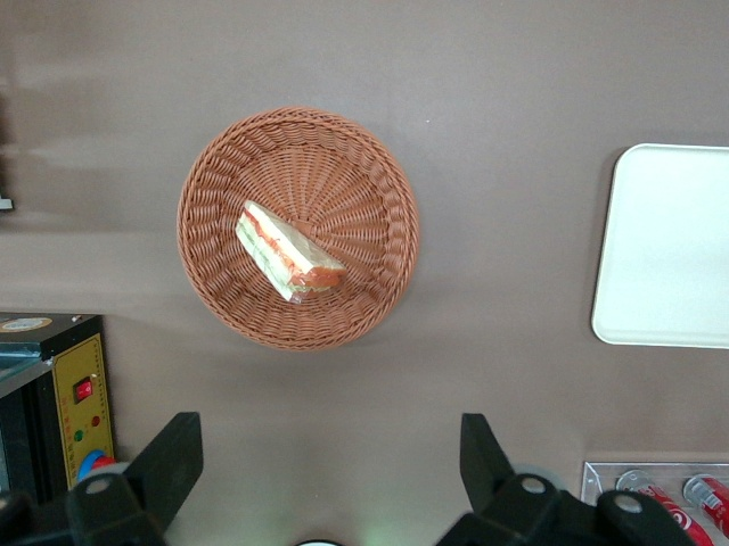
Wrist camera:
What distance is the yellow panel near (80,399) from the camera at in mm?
approximately 569 millimetres
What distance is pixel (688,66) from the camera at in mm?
approximately 540 millimetres
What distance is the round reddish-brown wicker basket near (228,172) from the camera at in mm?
approximately 553 millimetres
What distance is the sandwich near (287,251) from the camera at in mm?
approximately 488 millimetres
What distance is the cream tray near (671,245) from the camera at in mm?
approximately 582 millimetres
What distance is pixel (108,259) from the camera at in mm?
approximately 597 millimetres
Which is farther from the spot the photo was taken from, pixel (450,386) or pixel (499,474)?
pixel (450,386)
